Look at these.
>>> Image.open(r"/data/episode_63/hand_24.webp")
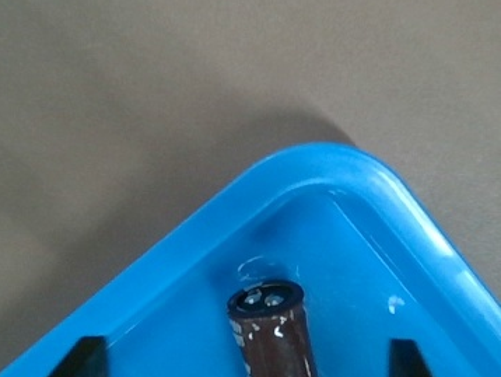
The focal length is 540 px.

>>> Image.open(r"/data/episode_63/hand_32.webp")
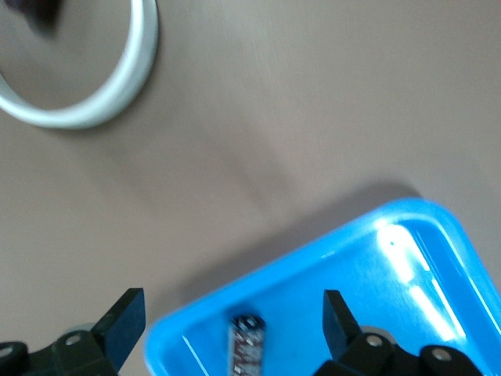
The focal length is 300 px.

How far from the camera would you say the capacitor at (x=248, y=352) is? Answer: 9.3 inches
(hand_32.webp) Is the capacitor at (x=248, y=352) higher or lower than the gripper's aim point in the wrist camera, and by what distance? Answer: down: 2.8 inches
